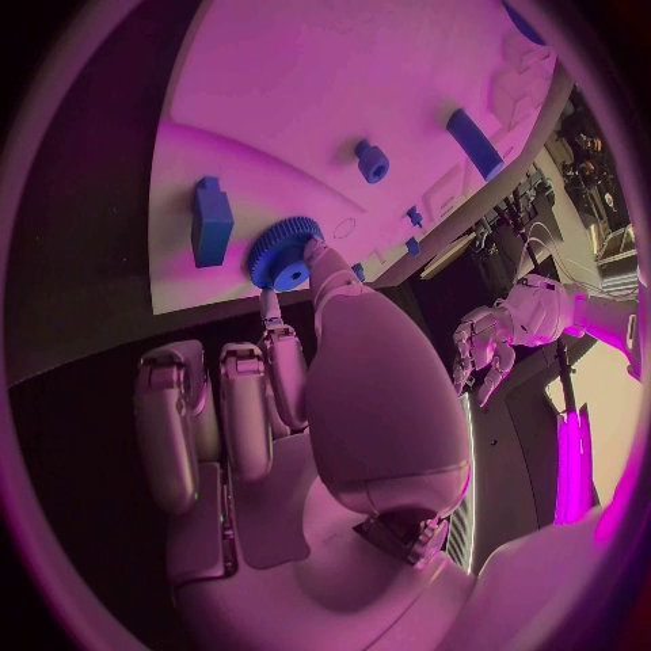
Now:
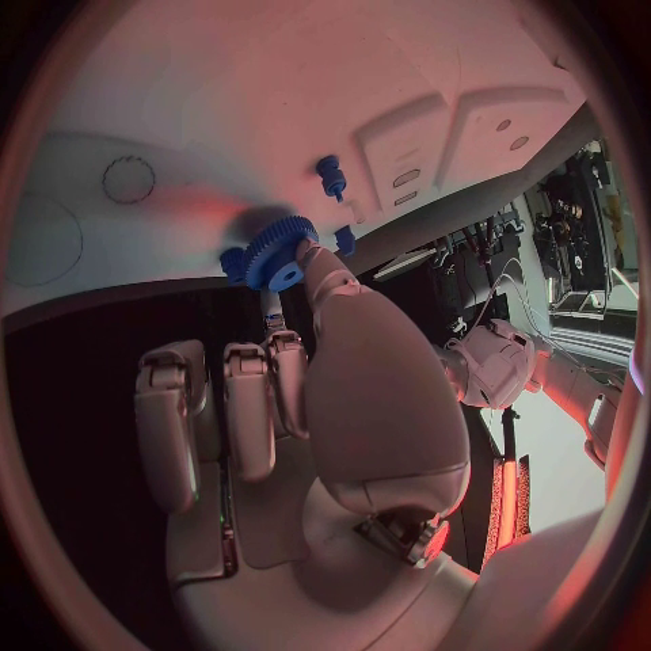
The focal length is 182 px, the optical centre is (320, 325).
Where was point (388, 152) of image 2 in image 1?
[437, 197]
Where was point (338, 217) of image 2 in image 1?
[409, 233]
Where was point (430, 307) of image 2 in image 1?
[480, 292]
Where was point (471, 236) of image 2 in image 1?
[503, 212]
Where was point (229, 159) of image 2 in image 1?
[378, 217]
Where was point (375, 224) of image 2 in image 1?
[427, 231]
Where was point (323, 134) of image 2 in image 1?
[411, 199]
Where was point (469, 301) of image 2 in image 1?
[515, 275]
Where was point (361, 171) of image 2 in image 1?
[423, 207]
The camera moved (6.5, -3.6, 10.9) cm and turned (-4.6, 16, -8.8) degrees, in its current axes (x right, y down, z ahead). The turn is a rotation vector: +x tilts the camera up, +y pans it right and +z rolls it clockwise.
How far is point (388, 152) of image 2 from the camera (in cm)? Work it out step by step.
Same point in image 1: (437, 197)
Lens distortion: too large to triangulate
Estimated depth ≈ 8.3 cm
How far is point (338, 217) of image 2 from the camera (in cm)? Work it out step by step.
Same point in image 1: (409, 233)
Lens distortion: too large to triangulate
Estimated depth ≈ 16.4 cm
